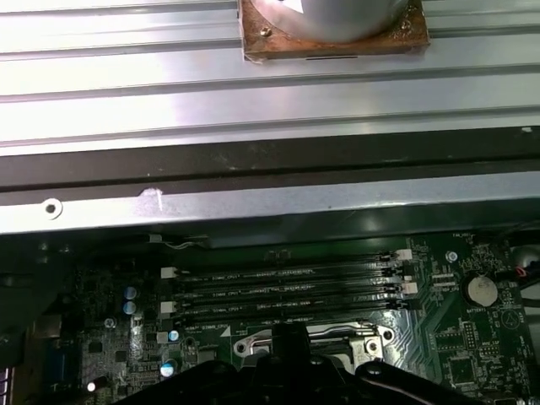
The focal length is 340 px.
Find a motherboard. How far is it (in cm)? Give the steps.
Location: (428, 304)
Edges: (81, 322), (524, 314)
Size in pixels = sqrt((524 - 81)^2 + (322 - 314)^2) = 443 px
Actual size: about 29.3 cm
Depth = focal length * actual size / size in pixels = 340 * 29.3 / 443 = 22.5 cm
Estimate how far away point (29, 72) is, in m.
0.27
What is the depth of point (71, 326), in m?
0.20
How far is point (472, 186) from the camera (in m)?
0.08
